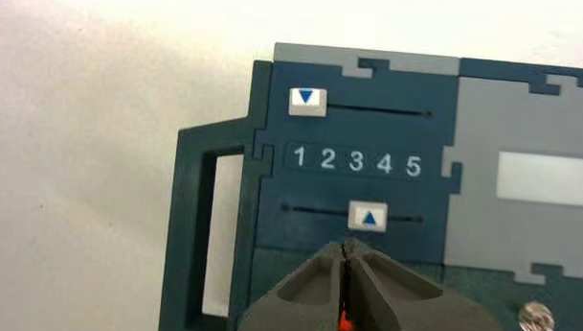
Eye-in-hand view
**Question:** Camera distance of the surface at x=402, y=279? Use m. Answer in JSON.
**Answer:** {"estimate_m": 0.097}

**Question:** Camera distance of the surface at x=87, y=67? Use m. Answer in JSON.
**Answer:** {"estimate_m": 0.332}

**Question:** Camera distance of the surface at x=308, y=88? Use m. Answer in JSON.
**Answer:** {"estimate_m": 0.210}

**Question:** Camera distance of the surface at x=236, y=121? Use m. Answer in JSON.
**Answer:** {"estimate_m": 0.227}

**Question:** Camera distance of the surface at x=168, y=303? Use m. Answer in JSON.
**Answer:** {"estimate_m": 0.224}

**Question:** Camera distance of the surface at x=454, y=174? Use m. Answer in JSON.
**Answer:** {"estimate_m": 0.212}

